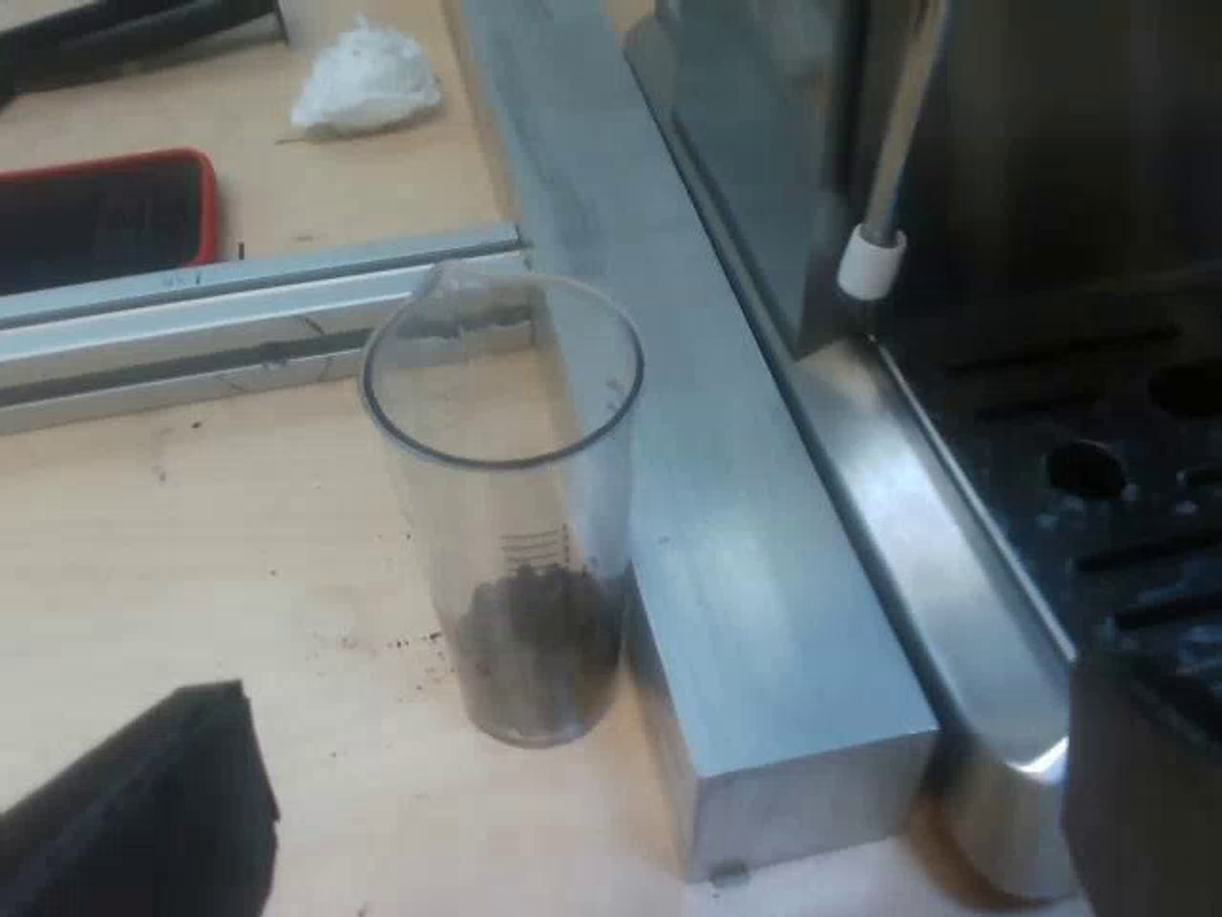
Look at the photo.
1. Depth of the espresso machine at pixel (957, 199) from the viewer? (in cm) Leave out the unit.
27.6
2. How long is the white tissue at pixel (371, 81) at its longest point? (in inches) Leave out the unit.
2.0
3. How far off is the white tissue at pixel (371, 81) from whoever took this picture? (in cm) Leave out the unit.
43.3
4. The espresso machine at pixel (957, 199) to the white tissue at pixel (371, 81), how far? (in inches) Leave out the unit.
9.8
